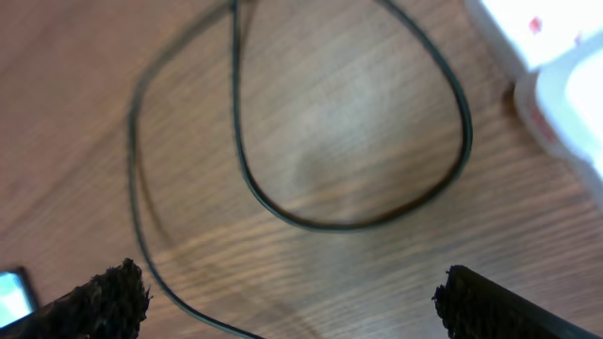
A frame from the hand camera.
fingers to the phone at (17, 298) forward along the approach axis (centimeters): 14
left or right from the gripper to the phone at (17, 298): left
